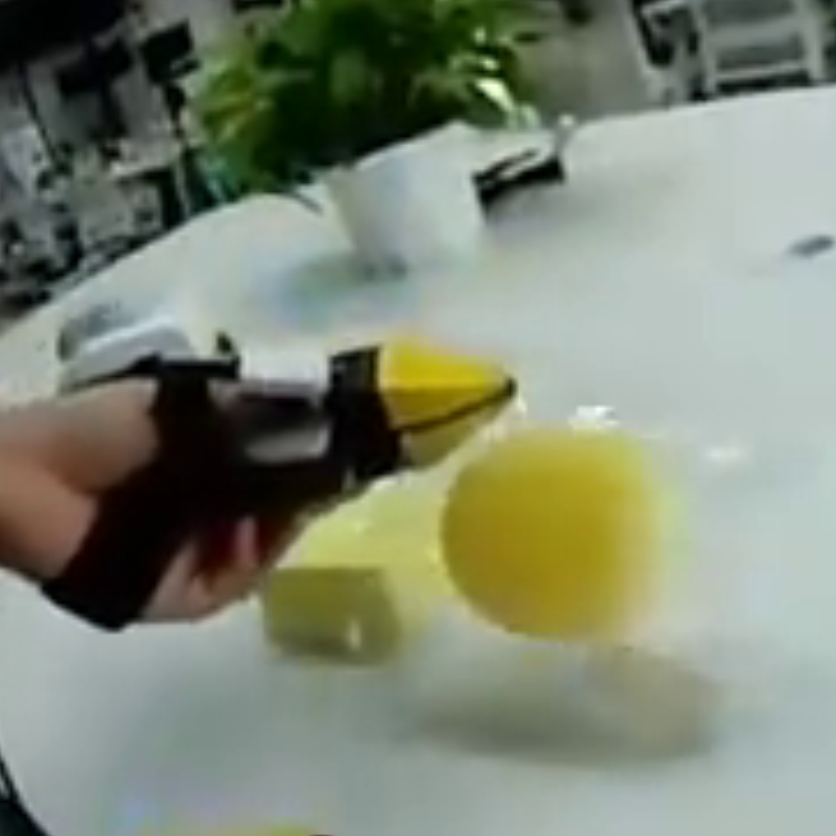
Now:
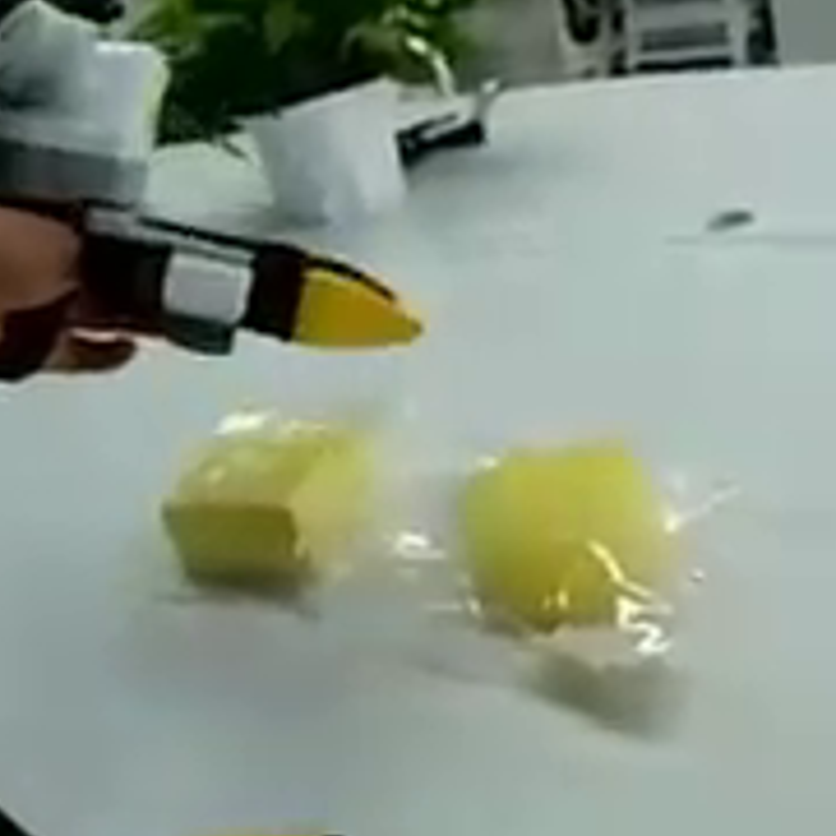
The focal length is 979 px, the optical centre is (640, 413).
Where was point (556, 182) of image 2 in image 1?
[637, 217]
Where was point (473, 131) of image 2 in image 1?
[551, 168]
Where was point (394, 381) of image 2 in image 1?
hidden
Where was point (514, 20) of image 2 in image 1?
[591, 49]
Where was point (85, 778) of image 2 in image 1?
[161, 832]
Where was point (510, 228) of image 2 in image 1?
[592, 267]
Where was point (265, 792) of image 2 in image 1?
out of view
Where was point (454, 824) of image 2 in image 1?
out of view
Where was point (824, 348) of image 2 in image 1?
out of view
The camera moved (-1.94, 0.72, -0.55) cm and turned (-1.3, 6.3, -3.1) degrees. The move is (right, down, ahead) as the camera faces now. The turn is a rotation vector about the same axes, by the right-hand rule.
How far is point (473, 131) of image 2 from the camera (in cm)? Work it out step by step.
Match in image 1: (551, 168)
Lens distortion: too large to triangulate
Depth ≈ 110.9 cm
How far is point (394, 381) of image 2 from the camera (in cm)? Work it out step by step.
Match in image 1: hidden, so can't triangulate
Depth ≈ 57.8 cm
